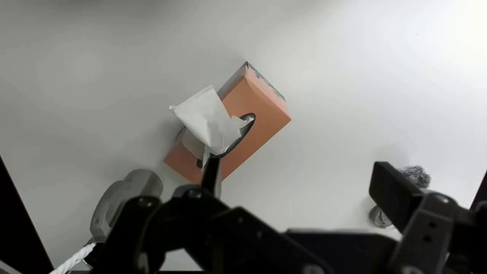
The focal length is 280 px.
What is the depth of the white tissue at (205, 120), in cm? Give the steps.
Physical size ~ 9.7 cm
Edges: (186, 100), (228, 146)
Size in pixels = sqrt((228 - 186)**2 + (146 - 100)**2) = 62 px
Depth = focal length * physical size / size in pixels = 280 * 9.7 / 62 = 43.8 cm
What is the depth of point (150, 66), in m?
0.58
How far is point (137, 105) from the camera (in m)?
0.62
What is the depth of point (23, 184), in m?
0.72
